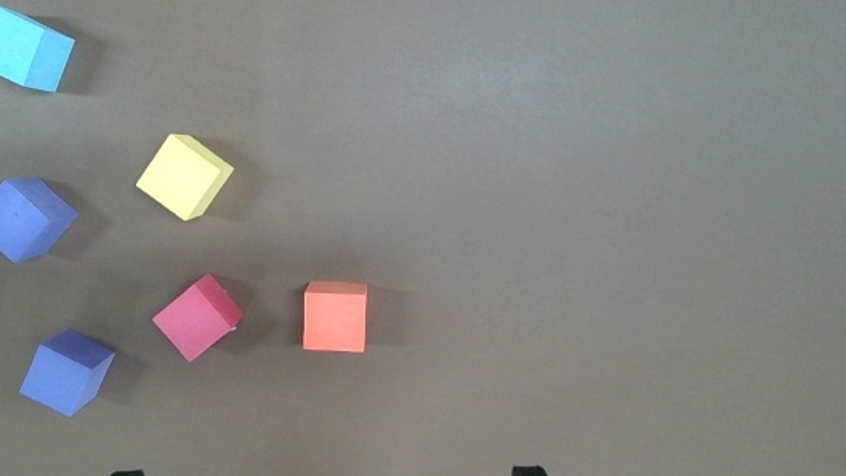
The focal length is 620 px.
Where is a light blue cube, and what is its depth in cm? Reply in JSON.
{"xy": [26, 52], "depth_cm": 58.2}
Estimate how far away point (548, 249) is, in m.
0.667
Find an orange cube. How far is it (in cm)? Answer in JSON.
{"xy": [332, 303], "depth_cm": 62.3}
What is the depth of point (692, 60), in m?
0.630
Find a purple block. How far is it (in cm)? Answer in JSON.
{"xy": [69, 367], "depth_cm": 63.6}
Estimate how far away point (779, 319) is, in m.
0.674
